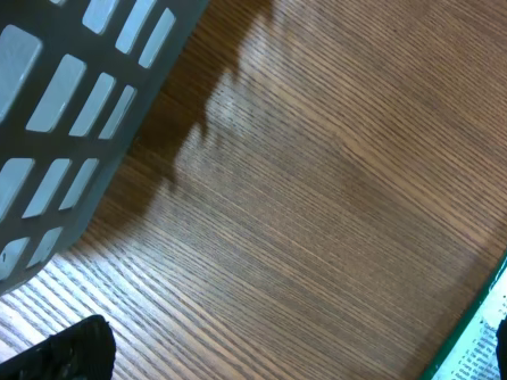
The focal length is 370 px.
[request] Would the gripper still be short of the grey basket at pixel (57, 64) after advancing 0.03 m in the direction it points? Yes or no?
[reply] yes
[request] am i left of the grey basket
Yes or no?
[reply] no
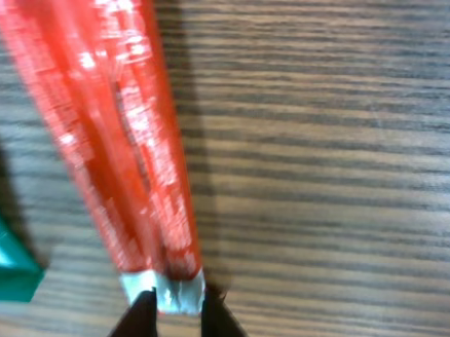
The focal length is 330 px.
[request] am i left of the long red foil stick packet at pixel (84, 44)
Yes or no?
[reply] no
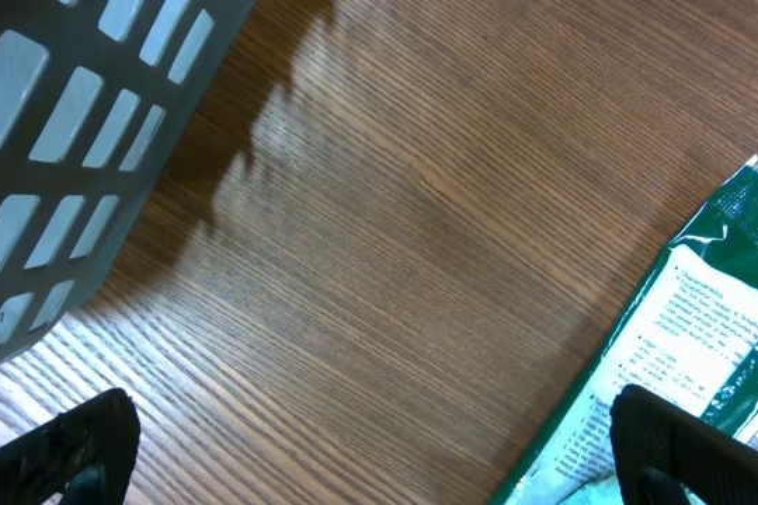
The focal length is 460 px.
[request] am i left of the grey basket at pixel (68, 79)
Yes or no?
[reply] no
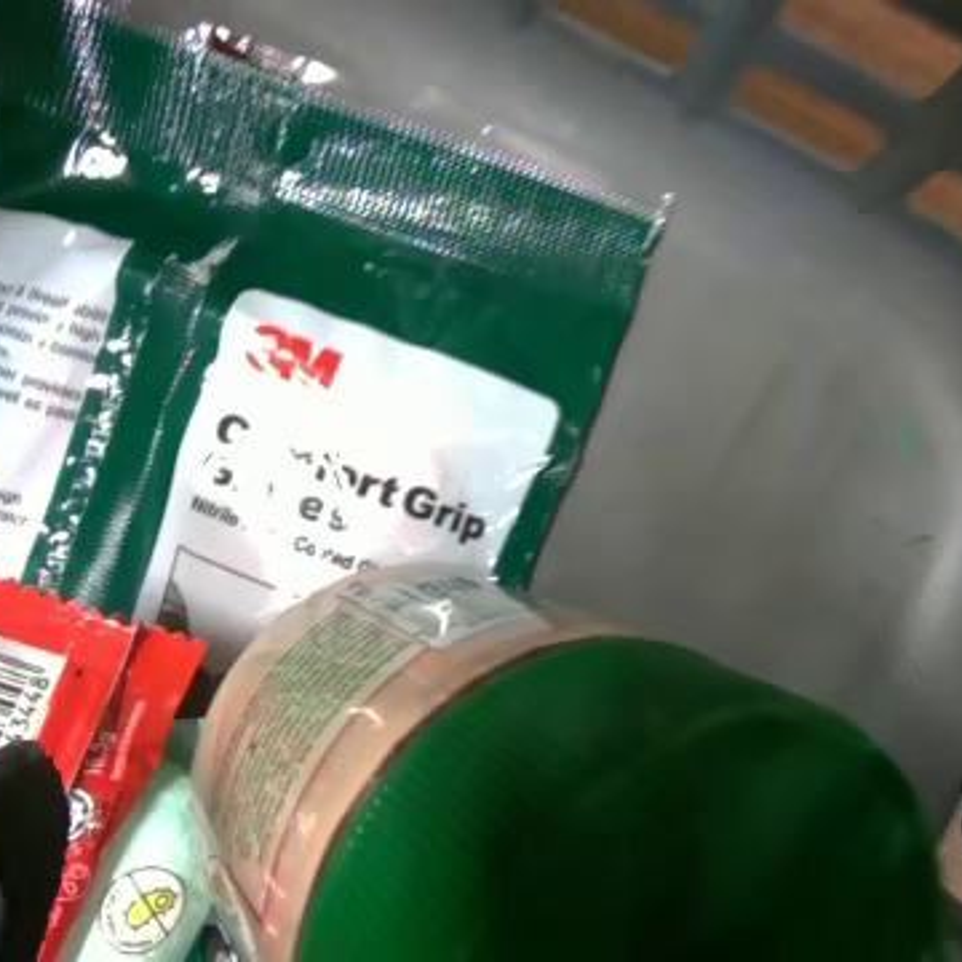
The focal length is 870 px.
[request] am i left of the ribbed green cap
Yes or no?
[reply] yes
